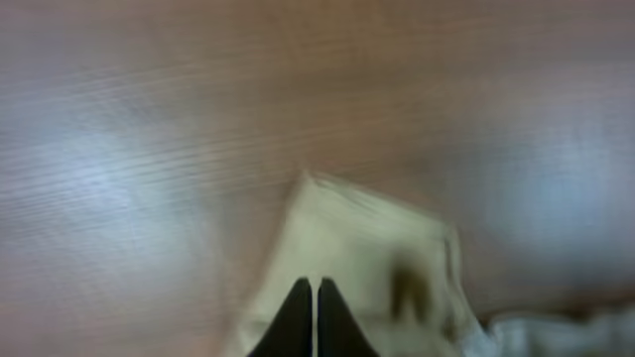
left or right for the cream garment at (353, 231)
Answer in a sentence.
To bring the tool in line with the cream garment at (353, 231), nudge it right.
What's the approach distance from the fingertips to the cream garment at (353, 231)? Roughly is fine. Answer in a sentence.
Counting only the direction the gripper points, the cream garment at (353, 231) is ahead of the jaw tips by 54 mm.
